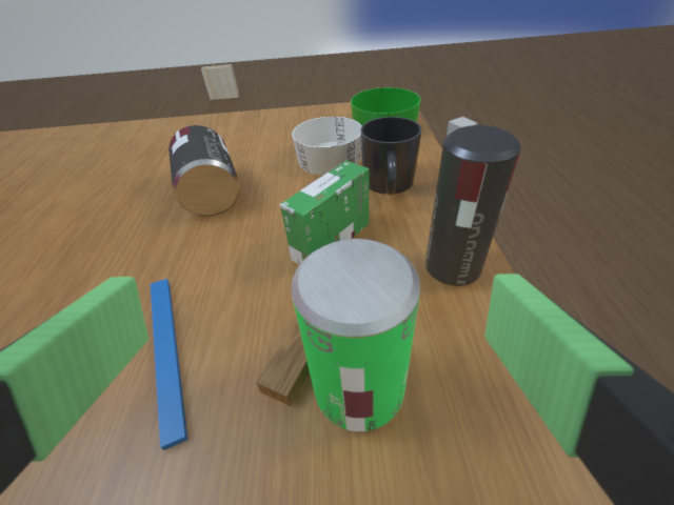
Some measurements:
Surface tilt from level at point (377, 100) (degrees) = 85
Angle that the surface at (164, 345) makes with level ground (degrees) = 0
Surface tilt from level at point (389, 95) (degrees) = 87
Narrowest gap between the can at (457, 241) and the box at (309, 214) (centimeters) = 7.9
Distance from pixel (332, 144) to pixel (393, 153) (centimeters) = 17.5
